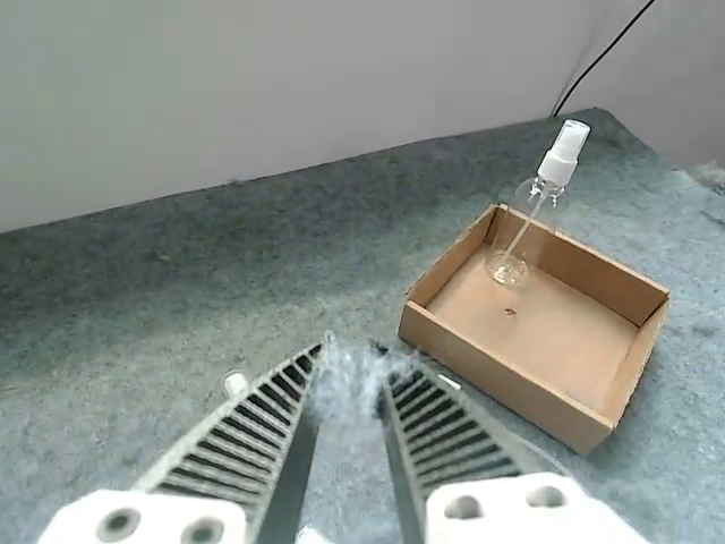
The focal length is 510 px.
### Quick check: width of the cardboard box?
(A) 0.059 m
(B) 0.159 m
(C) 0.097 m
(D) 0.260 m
(B)

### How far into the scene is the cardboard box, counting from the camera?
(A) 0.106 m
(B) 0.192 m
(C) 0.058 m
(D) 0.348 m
(D)

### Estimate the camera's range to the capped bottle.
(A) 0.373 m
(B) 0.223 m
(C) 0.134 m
(A)

